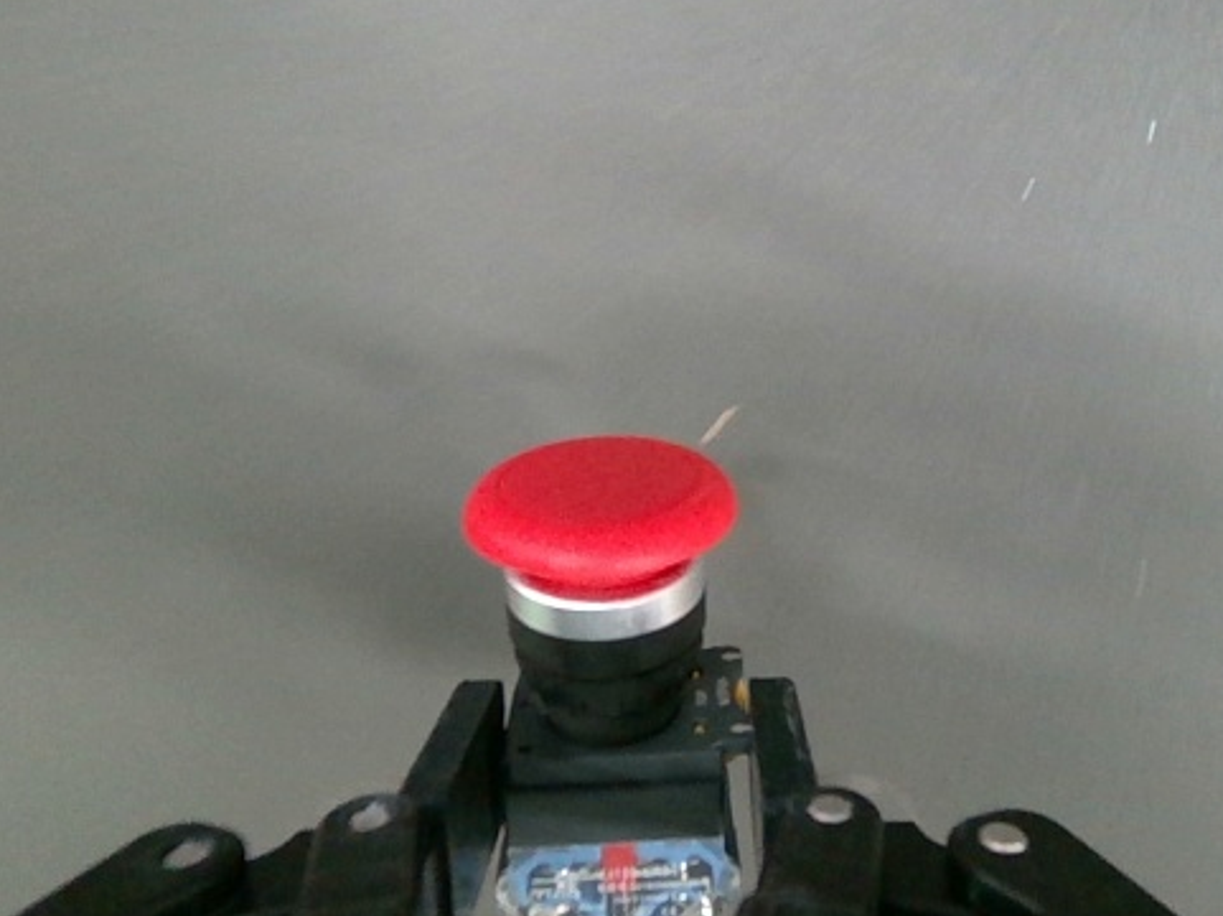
Query: What distance is the red-capped button from the camera at?
Result: 13.6 centimetres or so.
Query: The red-capped button less wide than 1.8 centimetres?
Result: no
